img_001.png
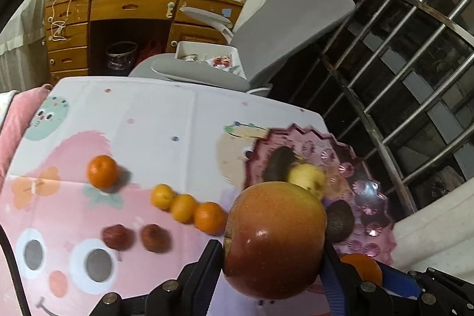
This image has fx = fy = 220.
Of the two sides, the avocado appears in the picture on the right.
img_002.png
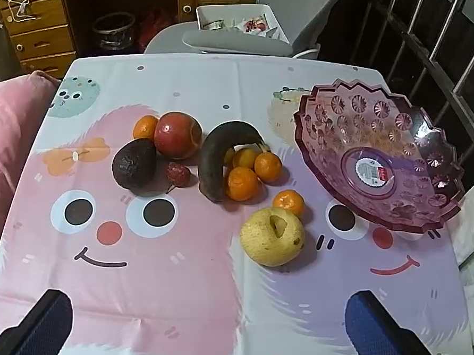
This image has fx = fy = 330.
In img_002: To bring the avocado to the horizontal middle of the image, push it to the right.
